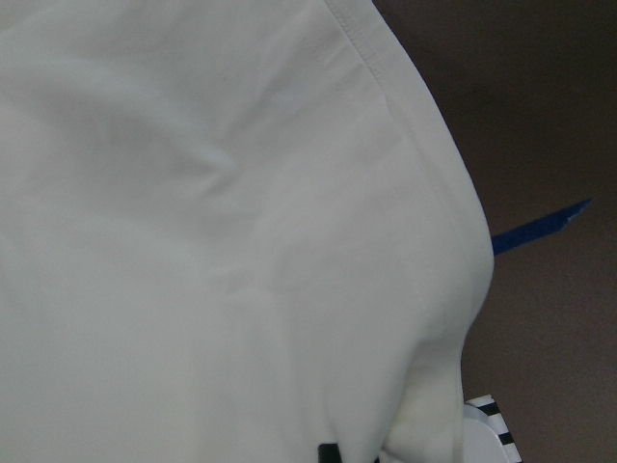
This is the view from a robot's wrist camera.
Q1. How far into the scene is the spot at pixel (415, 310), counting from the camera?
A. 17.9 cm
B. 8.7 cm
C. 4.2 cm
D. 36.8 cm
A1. A

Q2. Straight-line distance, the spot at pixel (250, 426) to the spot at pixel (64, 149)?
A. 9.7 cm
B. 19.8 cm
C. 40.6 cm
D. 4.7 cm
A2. B

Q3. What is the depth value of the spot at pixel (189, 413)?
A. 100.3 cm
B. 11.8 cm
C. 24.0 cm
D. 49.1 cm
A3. C

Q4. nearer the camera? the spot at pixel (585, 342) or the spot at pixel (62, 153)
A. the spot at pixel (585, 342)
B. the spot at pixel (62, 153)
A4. A

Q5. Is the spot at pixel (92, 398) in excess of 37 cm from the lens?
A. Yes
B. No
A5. B

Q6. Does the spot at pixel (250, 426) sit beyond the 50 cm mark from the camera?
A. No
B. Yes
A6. A

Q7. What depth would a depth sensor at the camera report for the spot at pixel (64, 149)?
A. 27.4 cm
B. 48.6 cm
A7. A

